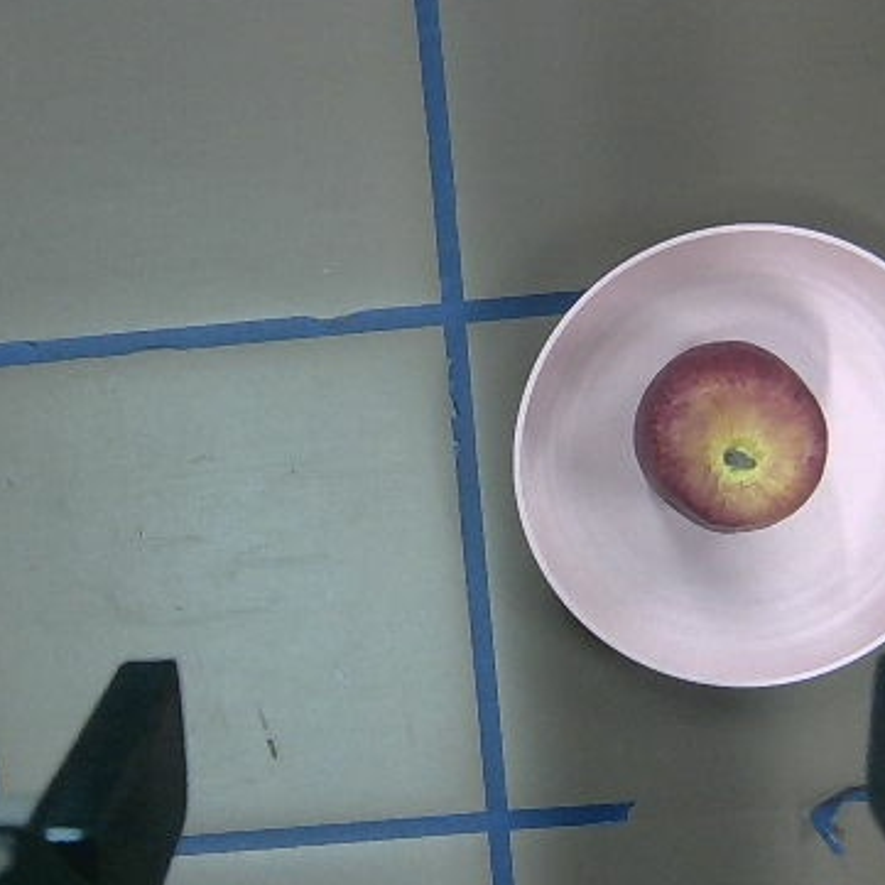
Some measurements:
If someone accidentally deleted half the image and the wide pale pink plate at (861, 535) survived, which half went, left or right? left
If the gripper pushed the red apple sideways away from itself, which way would the red apple slide, right or left, from the camera's view? right
Compared with panning right, does panning the camera left carry less or more chance of the red apple blocking the middle of the view? less
Splitting the image down the middle, would the left piece hold less or more of the wide pale pink plate at (861, 535) than the right piece? less
